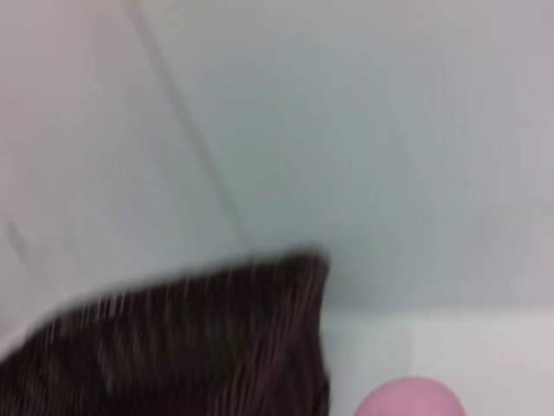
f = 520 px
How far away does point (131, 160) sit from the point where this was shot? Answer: approximately 21.7 in
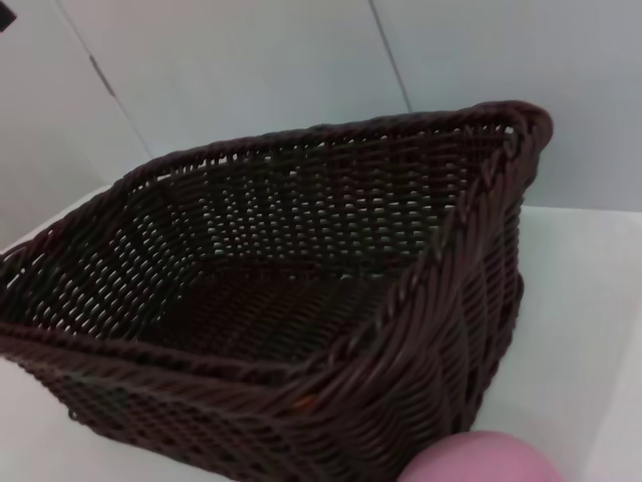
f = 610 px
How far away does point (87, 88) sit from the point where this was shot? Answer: approximately 29.7 in
